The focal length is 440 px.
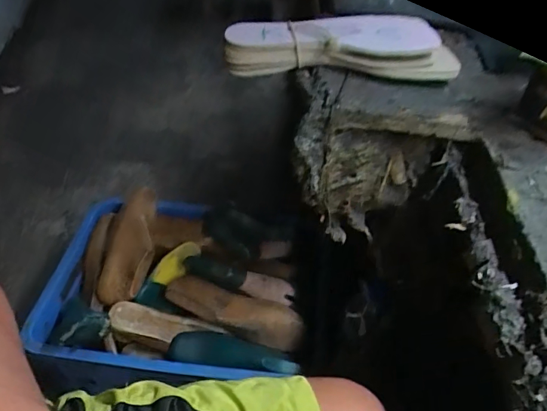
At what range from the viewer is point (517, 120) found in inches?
17.27

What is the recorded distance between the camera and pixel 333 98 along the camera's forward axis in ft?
1.469

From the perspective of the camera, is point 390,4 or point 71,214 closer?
point 390,4

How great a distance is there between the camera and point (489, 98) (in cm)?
48.9

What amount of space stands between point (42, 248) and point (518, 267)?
128.4 centimetres

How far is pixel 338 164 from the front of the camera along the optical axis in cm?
48.6

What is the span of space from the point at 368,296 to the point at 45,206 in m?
1.036

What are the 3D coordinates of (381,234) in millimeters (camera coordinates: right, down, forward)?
(140, 38, 578)

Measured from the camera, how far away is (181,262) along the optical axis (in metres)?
0.893

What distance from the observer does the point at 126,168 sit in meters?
1.649

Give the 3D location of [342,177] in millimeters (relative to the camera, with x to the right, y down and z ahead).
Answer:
(77, -32, 495)

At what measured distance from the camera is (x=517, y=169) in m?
0.403

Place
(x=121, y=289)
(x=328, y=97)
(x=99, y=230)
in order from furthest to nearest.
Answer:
(x=99, y=230) → (x=121, y=289) → (x=328, y=97)

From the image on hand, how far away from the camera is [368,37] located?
18.63 inches

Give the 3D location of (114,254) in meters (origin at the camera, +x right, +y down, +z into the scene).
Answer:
(-0.305, 0.093, 0.852)

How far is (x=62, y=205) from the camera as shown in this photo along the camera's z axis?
1.269m

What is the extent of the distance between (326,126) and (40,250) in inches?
44.90

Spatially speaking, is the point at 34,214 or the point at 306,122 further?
the point at 34,214

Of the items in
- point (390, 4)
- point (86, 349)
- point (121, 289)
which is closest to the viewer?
point (390, 4)

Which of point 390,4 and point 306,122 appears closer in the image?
point 306,122

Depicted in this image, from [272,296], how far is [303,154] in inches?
16.66

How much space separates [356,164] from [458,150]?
0.104 metres

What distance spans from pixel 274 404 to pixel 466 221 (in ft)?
0.825
